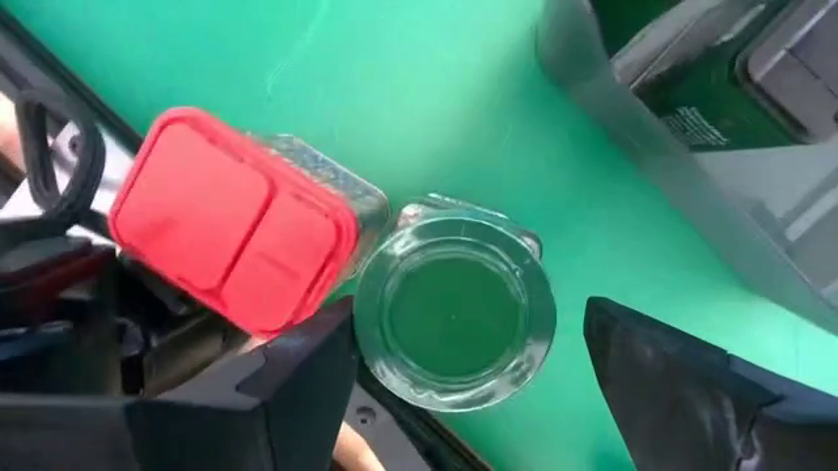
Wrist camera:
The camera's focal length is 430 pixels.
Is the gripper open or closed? The gripper is open.
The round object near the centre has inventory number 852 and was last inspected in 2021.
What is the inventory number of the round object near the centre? 852
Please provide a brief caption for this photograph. Gripper above containers on a green surface
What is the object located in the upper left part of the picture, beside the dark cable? A clear container with a red lid
Quick one: is the red box seen at (236, 236) under 1.4 in wide? No.
